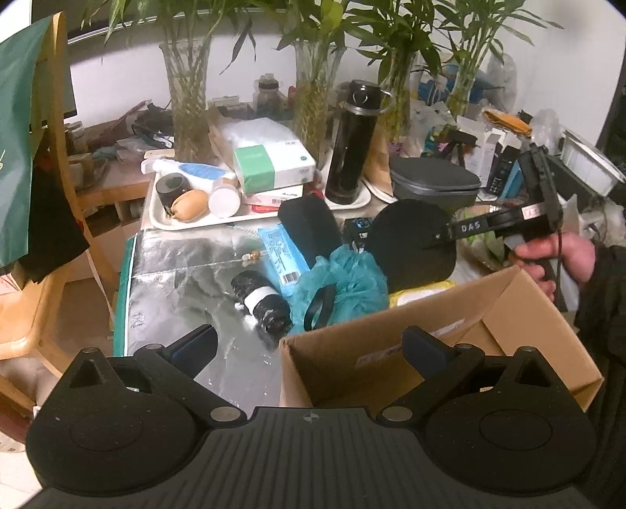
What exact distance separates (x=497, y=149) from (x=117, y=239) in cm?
114.4

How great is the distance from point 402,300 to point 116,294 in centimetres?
81.8

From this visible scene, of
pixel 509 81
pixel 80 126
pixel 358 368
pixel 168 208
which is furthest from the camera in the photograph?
pixel 509 81

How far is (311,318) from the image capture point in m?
0.276

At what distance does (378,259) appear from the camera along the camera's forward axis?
1.224ft

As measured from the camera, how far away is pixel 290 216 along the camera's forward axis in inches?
15.90

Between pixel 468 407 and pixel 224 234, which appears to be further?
pixel 224 234

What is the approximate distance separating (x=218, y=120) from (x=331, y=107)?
0.251 metres

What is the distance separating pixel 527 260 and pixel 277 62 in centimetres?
102.1

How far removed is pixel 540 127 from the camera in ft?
2.271

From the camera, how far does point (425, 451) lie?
0.045 m

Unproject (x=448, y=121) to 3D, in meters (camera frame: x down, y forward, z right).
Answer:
(-0.383, 0.669, 0.379)

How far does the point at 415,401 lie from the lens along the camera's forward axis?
0.203ft

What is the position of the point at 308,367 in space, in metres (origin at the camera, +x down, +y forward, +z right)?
(0.076, 0.198, -0.001)

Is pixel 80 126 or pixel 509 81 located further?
pixel 509 81

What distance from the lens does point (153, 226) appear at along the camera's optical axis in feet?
1.448

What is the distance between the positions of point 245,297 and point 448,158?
66.4 centimetres

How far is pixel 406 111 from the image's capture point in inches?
25.10

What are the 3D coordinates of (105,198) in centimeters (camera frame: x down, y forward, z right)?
(-18.1, 67.2, -59.2)

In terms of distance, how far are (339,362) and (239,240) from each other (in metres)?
0.306

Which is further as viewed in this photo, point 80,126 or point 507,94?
point 507,94

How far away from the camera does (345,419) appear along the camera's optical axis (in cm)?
5.7

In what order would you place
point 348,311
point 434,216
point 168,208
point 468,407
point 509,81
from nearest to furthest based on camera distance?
point 468,407 < point 348,311 < point 434,216 < point 168,208 < point 509,81
